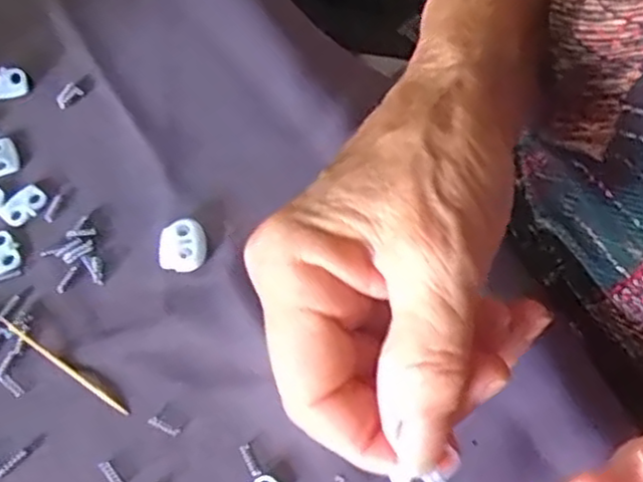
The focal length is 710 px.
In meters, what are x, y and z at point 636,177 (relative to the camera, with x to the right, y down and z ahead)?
(0.118, -0.024, 0.257)

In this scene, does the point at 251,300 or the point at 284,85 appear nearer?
the point at 251,300

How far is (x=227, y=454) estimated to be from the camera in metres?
0.257

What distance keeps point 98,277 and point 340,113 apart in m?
0.124

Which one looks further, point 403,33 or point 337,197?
point 403,33

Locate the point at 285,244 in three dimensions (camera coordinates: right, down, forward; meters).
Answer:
(-0.009, 0.001, 0.184)

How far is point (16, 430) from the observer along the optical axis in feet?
0.876

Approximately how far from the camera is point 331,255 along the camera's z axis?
7.28 inches

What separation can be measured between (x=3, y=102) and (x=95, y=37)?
52 millimetres

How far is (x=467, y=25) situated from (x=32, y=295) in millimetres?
195

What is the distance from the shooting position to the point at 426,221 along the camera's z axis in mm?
175

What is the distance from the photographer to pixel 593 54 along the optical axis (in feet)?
0.739

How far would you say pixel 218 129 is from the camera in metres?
0.321

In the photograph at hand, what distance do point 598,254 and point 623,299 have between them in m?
0.021

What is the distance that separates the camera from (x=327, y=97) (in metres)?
0.323

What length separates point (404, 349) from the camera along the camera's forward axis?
17.3cm

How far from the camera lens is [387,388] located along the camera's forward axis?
0.579ft

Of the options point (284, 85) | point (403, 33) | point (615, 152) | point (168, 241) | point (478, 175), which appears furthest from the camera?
point (403, 33)

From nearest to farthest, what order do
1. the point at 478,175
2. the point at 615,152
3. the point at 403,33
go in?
the point at 478,175 < the point at 615,152 < the point at 403,33

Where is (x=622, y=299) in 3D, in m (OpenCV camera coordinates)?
(0.123, 0.024, 0.280)

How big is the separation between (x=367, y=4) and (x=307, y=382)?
544 millimetres

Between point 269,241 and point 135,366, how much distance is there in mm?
113

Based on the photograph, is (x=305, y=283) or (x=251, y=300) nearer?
(x=305, y=283)
